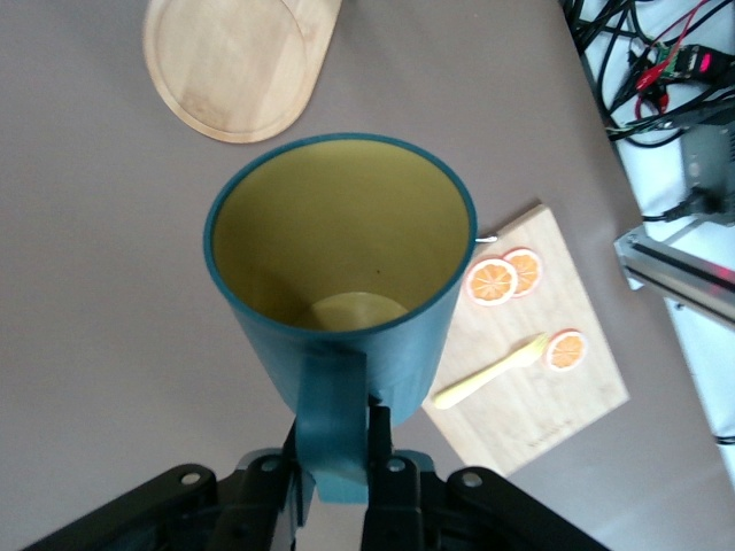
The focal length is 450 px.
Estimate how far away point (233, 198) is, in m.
0.138
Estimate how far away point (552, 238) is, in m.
0.492
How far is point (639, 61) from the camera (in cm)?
44.9
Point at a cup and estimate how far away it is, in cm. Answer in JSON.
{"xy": [340, 235], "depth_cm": 18.0}
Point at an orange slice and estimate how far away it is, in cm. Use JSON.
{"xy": [490, 280], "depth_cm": 48.9}
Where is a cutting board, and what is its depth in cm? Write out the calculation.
Pixel: (233, 63)
Edges: (149, 71), (318, 71)
Span in pixels = 318 − 149 = 169 px
Actual span ≈ 13.8 cm
Distance from the camera = focal length × actual span ÷ span in pixels = 450 × 13.8 ÷ 169 = 36.7 cm
